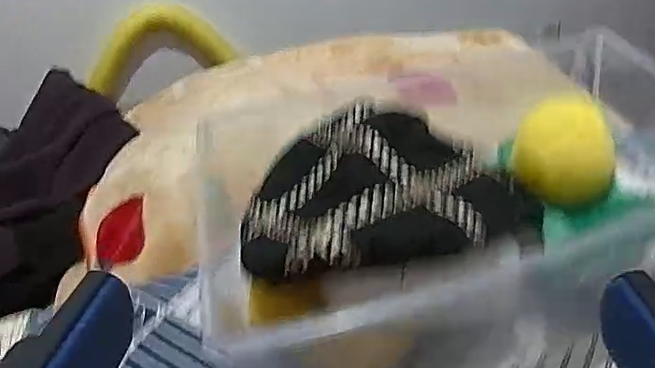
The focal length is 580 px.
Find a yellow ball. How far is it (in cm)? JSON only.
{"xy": [562, 146], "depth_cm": 23.2}
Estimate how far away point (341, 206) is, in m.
0.202
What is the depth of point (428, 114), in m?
0.335
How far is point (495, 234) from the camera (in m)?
0.210
